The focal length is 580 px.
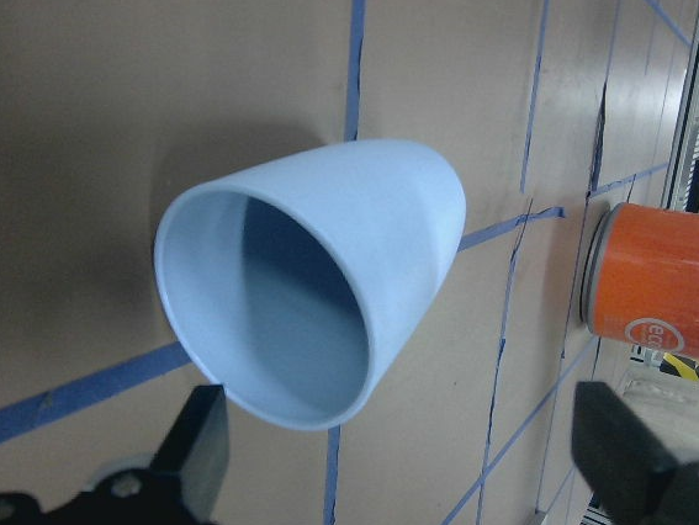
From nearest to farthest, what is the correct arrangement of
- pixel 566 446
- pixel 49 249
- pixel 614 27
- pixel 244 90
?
pixel 49 249 → pixel 244 90 → pixel 614 27 → pixel 566 446

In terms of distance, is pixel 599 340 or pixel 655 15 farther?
pixel 599 340

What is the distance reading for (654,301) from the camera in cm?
67.2

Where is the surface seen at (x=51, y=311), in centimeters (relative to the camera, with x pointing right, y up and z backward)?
(-8.2, -1.3, -16.0)

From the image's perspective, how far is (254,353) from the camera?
0.637ft

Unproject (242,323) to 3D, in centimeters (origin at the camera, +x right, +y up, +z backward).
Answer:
(-3.7, -2.1, -20.0)

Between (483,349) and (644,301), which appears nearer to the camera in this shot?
(483,349)

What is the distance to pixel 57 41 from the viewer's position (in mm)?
146

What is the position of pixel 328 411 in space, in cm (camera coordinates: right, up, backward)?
(-0.6, -4.3, -16.8)

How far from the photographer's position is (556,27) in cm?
45.1

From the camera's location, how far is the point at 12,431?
6.24 inches

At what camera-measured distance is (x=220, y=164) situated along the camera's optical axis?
0.652ft

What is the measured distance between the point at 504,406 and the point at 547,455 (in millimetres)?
263

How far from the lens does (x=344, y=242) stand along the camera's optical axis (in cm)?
14.6

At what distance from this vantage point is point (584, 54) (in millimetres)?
527

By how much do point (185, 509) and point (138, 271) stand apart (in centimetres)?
10.4

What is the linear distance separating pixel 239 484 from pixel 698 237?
0.63 metres

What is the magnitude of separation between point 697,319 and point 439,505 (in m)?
0.40

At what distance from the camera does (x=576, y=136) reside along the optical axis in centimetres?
55.8

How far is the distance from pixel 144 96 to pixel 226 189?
0.143ft

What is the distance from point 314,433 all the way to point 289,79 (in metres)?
0.17

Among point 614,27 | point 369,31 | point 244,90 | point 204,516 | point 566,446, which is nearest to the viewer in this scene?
point 204,516

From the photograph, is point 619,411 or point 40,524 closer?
point 40,524
